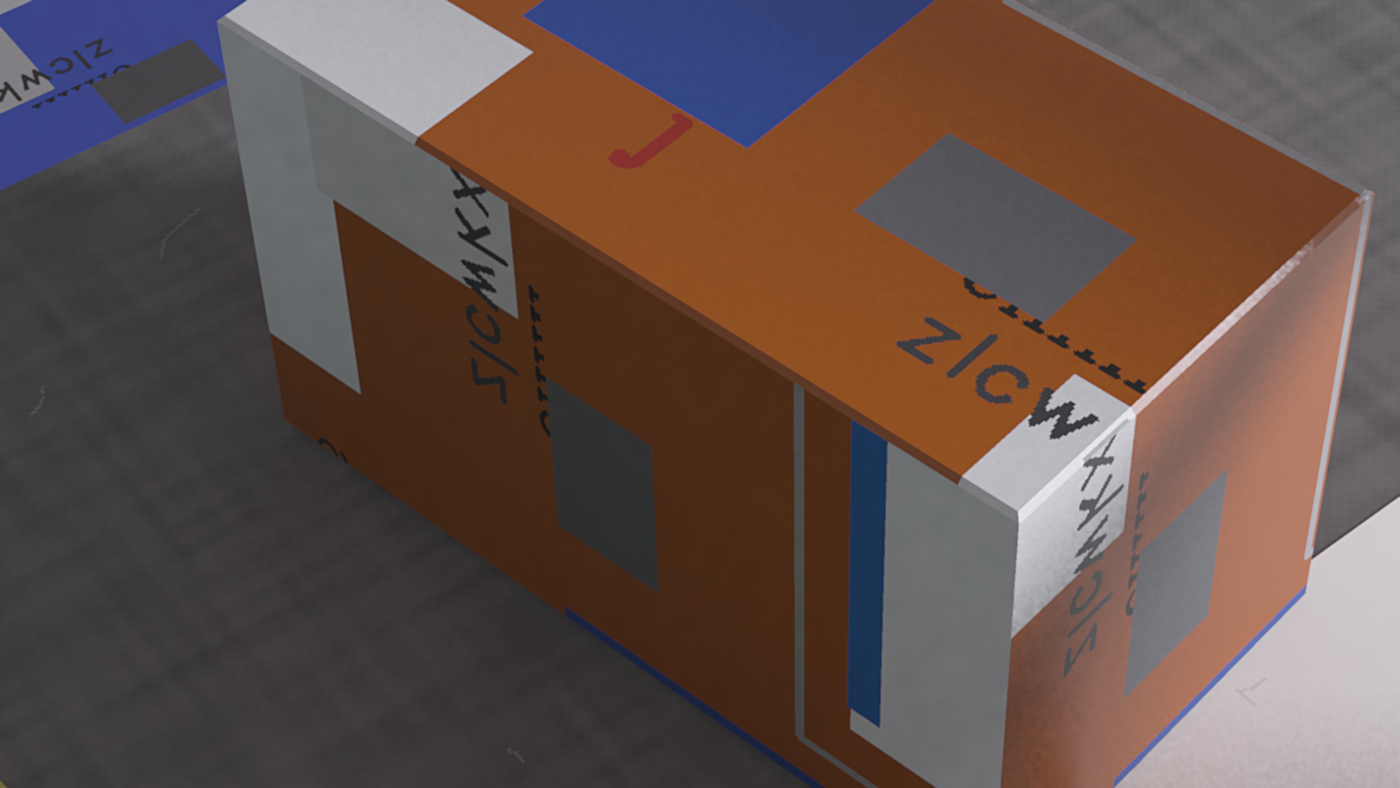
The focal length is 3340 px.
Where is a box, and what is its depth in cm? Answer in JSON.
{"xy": [816, 351], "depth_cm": 38.2}
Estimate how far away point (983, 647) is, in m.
0.384
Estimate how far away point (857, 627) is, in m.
0.401
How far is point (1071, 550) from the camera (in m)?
0.380
